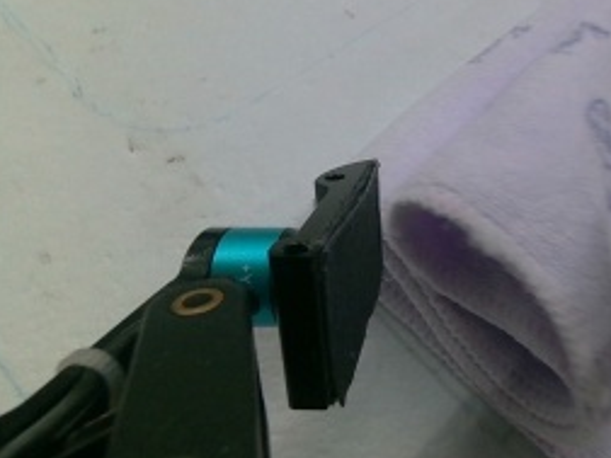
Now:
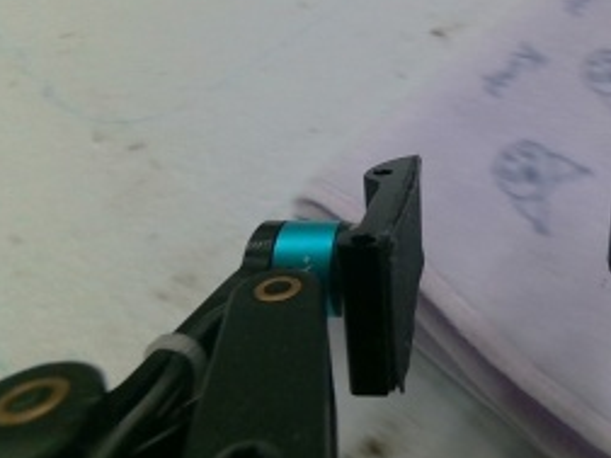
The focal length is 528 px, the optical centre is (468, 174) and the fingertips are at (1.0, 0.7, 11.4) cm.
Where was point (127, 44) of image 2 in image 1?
[163, 45]
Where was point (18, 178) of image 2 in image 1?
[46, 186]
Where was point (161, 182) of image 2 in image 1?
[202, 201]
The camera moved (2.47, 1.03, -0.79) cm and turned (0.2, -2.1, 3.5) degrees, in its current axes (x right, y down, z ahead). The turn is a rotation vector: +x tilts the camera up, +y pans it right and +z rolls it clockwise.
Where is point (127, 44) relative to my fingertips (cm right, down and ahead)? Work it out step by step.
In image 1: (163, 45)
Lens distortion: small
Corrected for the turn = (163, 45) rotated by (-0.2, 2.1, -3.5) degrees = (181, 67)
Shift in x = 181 - 127 = 54 px
Pixels from centre = 181 - 468 = -287 px
Depth = (focal length * move right - pixels from centre * move ahead) / shift = (528 * 2.47 - (-287) * (-0.79)) / 54 = (1304.16 - 226.73) / 54 = 1077.43 / 54 = 20.0 cm
Right of the camera = (x - centre x) * depth / focal length = (127 - 468) * 20.0 / 528 = -12.9 cm
Down from the camera = (y - centre y) * depth / focal length = (44 - 174) * 20.0 / 528 = -4.9 cm
Offset = (right, down, depth) - fingertips = (-12.9, -4.9, 20.0) - (1.0, 0.7, 11.4) = (-13.9, -5.6, 8.6) cm
Is that point where the fingertips would close? no
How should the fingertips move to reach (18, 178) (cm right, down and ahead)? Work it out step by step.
In image 1: (46, 186)
Lens distortion: small
Corrected for the turn = (46, 186) rotated by (-0.2, 2.1, -3.5) degrees = (78, 212)
Shift in x = 78 - 18 = 60 px
Pixels from centre = 78 - 468 = -390 px
Depth = (focal length * move right - pixels from centre * move ahead) / shift = (528 * 2.47 - (-390) * (-0.79)) / 60 = (1304.16 - 308.1) / 60 = 996.06 / 60 = 16.6 cm
Right of the camera = (x - centre x) * depth / focal length = (18 - 468) * 16.6 / 528 = -14.1 cm
Down from the camera = (y - centre y) * depth / focal length = (178 - 174) * 16.6 / 528 = 0.1 cm
Offset = (right, down, depth) - fingertips = (-14.1, 0.1, 16.6) - (1.0, 0.7, 11.4) = (-15.1, -0.6, 5.2) cm
Is that point where the fingertips would close? no
